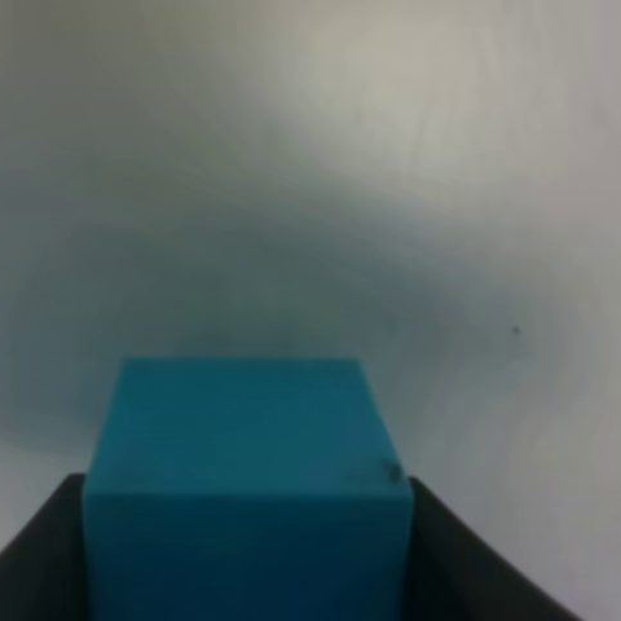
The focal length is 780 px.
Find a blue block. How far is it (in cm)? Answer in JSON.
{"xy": [249, 492], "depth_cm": 9.3}
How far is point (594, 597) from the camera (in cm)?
17.7
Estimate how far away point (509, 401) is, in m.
0.157
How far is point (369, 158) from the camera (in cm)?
13.8
